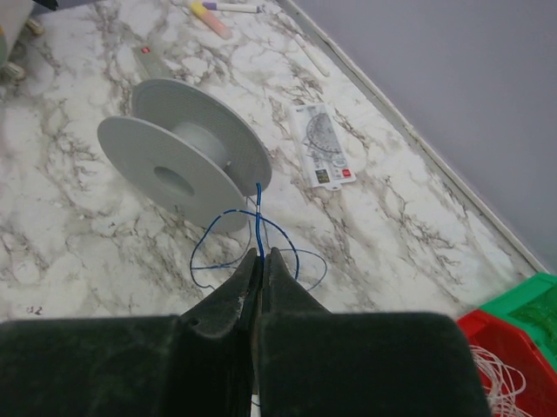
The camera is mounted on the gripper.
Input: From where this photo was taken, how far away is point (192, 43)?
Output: It's 67.4 cm away.
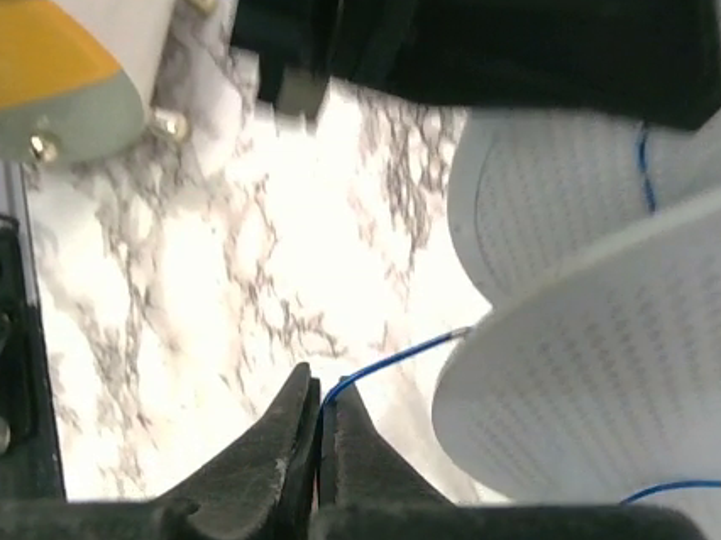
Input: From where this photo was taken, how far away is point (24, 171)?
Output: It's 60.2 cm away.
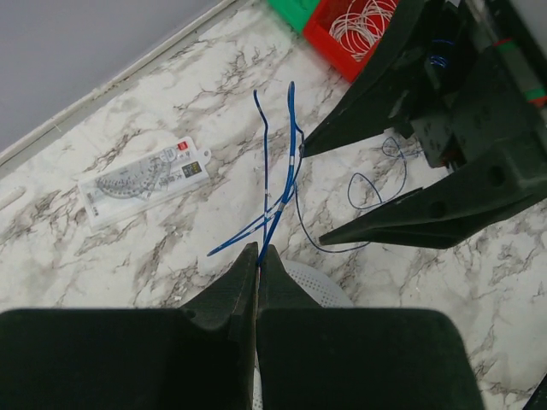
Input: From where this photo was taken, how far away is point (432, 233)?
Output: It's 18.9 cm away.
